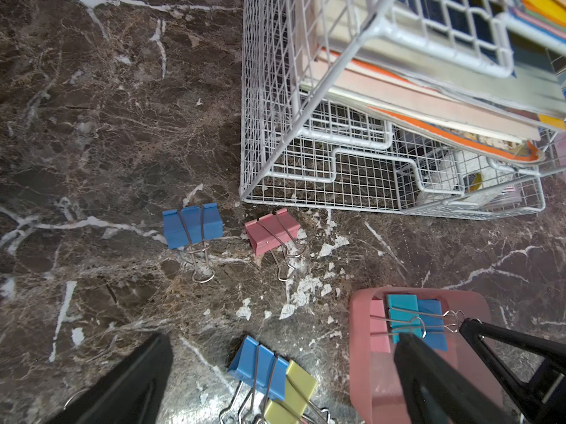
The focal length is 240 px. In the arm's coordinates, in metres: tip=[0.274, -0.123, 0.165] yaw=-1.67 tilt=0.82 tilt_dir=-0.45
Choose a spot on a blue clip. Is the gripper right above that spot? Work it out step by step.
Blue clip: pixel (192, 226)
Spot straight below the gripper: (229, 311)
Gap right in the picture ≈ -0.041 m
Gap up in the picture ≈ 0.070 m
Picture right, in the arm's axes = (cos(yaw), sin(yaw)) = (cos(-1.67), sin(-1.67)) = (-0.099, -0.995)
Picture up, in the arm's axes = (-sin(yaw), cos(yaw)) = (0.995, -0.099)
Move = gap right × picture right + gap up × picture up = -0.041 × (-0.099, -0.995) + 0.070 × (0.995, -0.099) = (0.074, 0.034) m
Goal = tip + move = (0.274, -0.123) + (0.074, 0.034) = (0.348, -0.089) m
Distance to move = √(0.074² + 0.034²) = 0.081 m
Lined up (within 0.02 m)? 0.081 ≥ 0.02, so no
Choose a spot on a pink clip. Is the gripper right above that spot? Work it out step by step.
Pink clip: pixel (271, 231)
Spot straight below the gripper: (229, 311)
Gap right in the picture ≈ 0.033 m
Gap up in the picture ≈ 0.072 m
Picture right, in the arm's axes = (cos(yaw), sin(yaw)) = (cos(-1.67), sin(-1.67)) = (-0.099, -0.995)
Picture up, in the arm's axes = (-sin(yaw), cos(yaw)) = (0.995, -0.099)
Move = gap right × picture right + gap up × picture up = 0.033 × (-0.099, -0.995) + 0.072 × (0.995, -0.099) = (0.068, -0.040) m
Goal = tip + move = (0.274, -0.123) + (0.068, -0.040) = (0.342, -0.163) m
Distance to move = √(0.068² + (-0.040)²) = 0.079 m
Lined up (within 0.02 m)? 0.079 ≥ 0.02, so no
